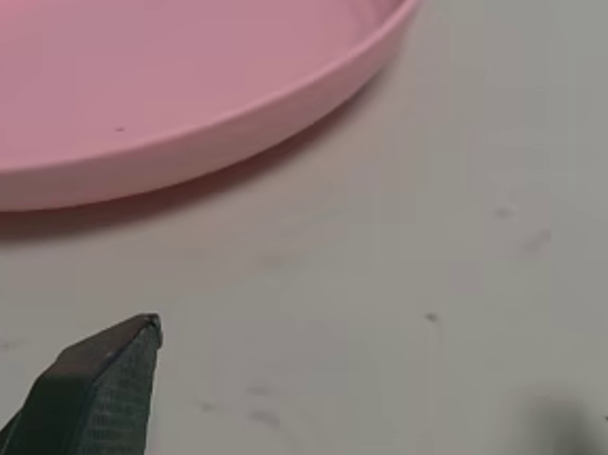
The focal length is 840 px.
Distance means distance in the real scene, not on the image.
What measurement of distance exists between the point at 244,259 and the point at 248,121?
3.2 cm

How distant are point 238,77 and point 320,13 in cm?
4.0

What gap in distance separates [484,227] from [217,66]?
10.4 centimetres

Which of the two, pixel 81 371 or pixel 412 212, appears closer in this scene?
pixel 81 371

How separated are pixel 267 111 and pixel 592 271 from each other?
0.272ft

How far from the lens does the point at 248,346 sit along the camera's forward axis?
0.580 feet

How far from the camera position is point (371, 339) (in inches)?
6.87

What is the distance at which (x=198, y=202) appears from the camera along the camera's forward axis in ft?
0.714

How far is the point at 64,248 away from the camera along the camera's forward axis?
208 millimetres

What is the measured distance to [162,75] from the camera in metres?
0.258

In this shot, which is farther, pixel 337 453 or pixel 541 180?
pixel 541 180

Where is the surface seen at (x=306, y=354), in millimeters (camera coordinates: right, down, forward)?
(0, 27, 173)

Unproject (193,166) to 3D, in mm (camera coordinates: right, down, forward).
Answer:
(-26, -15, 204)

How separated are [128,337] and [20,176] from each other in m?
0.088

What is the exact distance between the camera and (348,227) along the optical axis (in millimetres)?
204

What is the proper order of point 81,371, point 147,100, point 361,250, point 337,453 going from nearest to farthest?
1. point 81,371
2. point 337,453
3. point 361,250
4. point 147,100

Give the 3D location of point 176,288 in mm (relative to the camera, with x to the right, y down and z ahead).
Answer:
(-29, 14, 193)

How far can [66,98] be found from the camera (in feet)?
0.832

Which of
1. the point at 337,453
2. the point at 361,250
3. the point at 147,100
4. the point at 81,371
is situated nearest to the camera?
the point at 81,371

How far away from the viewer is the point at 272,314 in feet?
0.603

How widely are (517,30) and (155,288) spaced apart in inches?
5.71

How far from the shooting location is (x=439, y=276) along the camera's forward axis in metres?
0.186
